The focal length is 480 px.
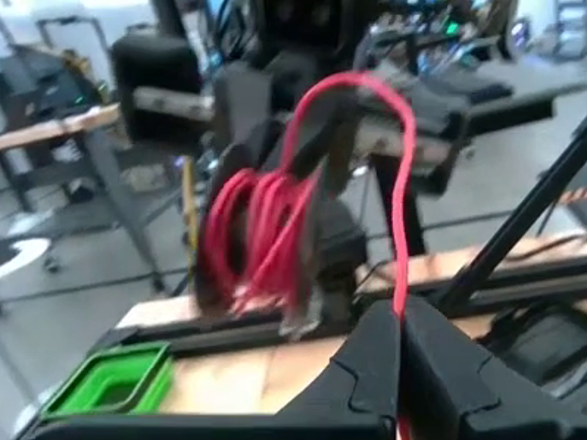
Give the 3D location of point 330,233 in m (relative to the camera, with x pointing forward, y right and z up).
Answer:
(0.564, 0.045, -0.016)

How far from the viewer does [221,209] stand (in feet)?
0.510

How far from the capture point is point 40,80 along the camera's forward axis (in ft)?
12.161

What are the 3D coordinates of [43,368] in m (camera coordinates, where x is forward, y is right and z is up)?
(2.272, -1.113, -0.671)

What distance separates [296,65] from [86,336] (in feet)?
8.205

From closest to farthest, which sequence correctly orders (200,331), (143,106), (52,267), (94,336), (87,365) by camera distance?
(143,106), (87,365), (200,331), (94,336), (52,267)

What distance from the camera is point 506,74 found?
107.2cm

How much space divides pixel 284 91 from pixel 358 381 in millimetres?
210

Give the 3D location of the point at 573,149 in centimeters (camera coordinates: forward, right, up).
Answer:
(48.1, 30.1, 7.7)

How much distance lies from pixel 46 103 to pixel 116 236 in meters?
1.144

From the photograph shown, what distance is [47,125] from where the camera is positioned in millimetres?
2610

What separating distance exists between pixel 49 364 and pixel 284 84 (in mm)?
2434

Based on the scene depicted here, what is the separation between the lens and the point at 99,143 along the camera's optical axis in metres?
2.604

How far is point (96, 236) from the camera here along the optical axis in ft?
13.540

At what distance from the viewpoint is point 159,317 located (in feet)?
2.646

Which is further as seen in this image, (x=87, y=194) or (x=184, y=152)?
(x=87, y=194)

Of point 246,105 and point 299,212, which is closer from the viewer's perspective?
point 299,212

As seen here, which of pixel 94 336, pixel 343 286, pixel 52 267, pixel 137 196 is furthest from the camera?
pixel 52 267

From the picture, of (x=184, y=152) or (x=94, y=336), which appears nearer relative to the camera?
(x=184, y=152)

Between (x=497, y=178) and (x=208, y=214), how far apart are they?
3.113 metres

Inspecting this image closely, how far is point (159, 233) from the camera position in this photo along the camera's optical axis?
3480 millimetres

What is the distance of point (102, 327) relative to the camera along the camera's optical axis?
2.488 meters

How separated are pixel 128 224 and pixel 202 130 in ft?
8.760
